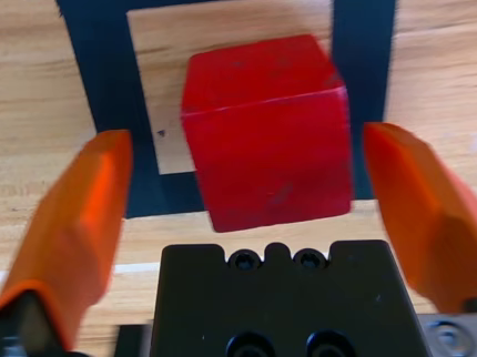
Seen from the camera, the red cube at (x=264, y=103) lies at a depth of 4 inches.
